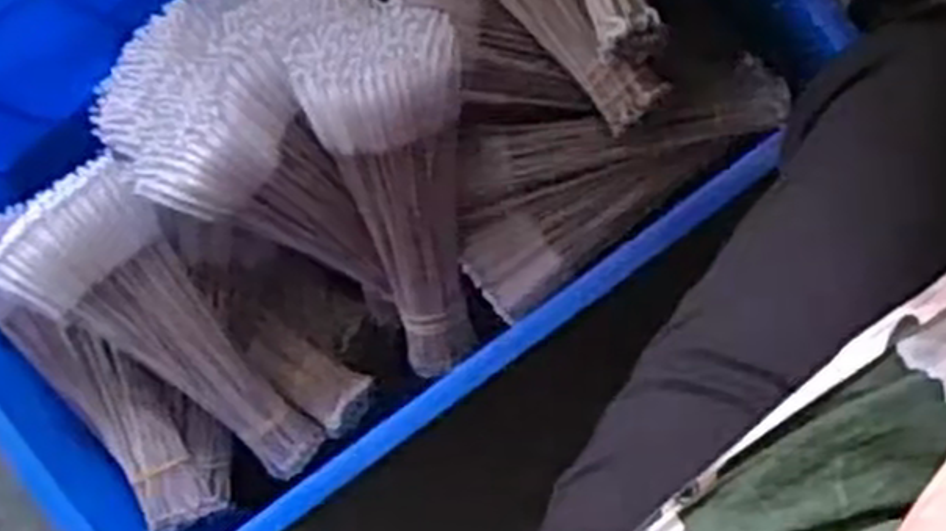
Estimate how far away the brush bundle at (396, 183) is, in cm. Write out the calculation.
Edge pixels: (325, 15), (470, 352)
Physical span ≈ 24.1 cm
Span in pixels = √((470 - 325)² + (352 - 15)²) = 367 px
Focal length ≈ 1230 px
Distance from the camera = focal length × physical span / span in pixels = 1230 × 24.1 / 367 = 80.8 cm
